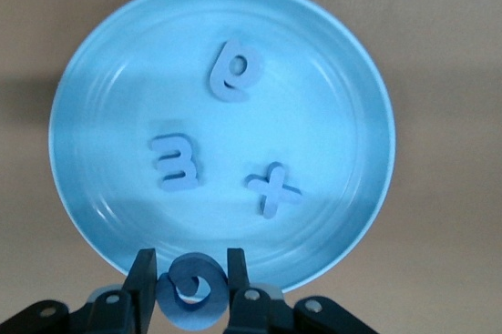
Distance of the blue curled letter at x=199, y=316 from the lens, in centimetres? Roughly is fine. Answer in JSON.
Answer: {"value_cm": 15}
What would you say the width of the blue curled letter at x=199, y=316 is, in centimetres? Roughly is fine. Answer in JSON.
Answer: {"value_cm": 3}
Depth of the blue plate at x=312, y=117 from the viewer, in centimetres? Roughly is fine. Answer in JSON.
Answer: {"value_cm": 21}
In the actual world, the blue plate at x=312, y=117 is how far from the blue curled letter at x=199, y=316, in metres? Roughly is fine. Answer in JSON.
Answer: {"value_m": 0.13}
